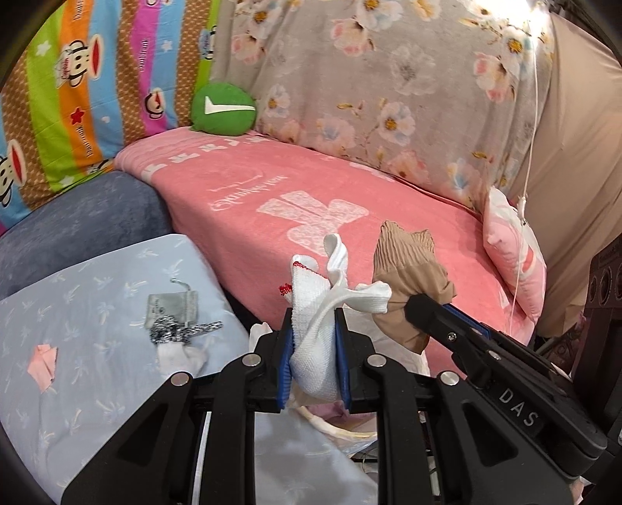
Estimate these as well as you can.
how far the beige ribbed sock at (404, 268) from the black-and-white sock at (175, 323)
Tell me briefly.

About 31.8 centimeters, straight-line.

What's the depth to the small pink pillow at (513, 253)? Tell me briefly.

Looks like 49.7 centimeters.

farther from camera: the green round cushion at (224, 109) or the beige ribbed sock at (404, 268)? Answer in a sentence.

The green round cushion is further away.

How much distance separates the camera from the black-and-white sock at (175, 323)? Tell me briefly.

Depth: 29.7 centimeters.

Depth estimate for the point at (220, 113), please. Answer in a sentence.

Its depth is about 96.9 centimeters.

What's the z-distance of the point at (355, 153) from the camera? Answer in a sentence.

It's 97.4 centimeters away.

